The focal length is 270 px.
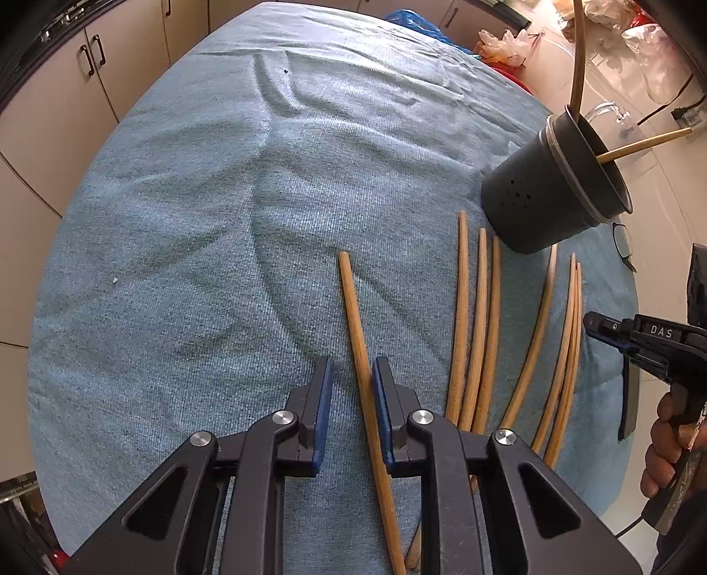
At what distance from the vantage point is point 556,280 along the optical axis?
0.624ft

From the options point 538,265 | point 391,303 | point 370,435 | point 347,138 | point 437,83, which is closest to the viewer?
point 370,435

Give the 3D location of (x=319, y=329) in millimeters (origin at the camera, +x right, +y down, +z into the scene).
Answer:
(-15, 16, 130)

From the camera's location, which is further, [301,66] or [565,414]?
[301,66]

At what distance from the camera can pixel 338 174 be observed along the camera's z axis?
154 millimetres

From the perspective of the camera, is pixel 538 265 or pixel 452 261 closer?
pixel 452 261

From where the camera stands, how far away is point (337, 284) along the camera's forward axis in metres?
0.137

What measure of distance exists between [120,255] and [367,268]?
0.140m

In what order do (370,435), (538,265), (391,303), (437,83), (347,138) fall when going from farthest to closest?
(437,83)
(538,265)
(347,138)
(391,303)
(370,435)

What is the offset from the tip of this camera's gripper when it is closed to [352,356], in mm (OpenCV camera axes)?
(1, -5, 0)

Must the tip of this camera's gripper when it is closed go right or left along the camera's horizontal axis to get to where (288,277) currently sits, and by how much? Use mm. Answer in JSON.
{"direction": "left", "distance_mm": 31}

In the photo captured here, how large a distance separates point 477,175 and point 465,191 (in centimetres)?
2.9

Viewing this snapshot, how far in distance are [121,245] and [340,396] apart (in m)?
0.146

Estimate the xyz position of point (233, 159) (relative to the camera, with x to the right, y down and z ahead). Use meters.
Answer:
(-0.072, -0.082, 0.139)

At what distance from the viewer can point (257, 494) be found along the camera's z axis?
1.77 inches

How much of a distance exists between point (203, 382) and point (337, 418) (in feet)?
0.218

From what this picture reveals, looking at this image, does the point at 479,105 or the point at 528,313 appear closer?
the point at 528,313

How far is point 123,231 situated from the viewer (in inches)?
4.36

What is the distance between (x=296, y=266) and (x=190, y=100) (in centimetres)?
16.7

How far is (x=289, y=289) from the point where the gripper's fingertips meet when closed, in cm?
4.8

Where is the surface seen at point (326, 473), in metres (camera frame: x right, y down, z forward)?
(-0.012, 0.088, 0.113)

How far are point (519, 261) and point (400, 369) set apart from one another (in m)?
0.130

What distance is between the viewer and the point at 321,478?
11.1 centimetres

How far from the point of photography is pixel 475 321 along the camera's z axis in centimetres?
15.2

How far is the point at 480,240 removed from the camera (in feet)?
0.554

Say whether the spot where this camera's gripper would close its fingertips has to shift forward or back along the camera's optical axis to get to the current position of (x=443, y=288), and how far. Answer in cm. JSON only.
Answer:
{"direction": "forward", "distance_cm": 2.4}

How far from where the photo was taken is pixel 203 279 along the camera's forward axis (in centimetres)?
12.0
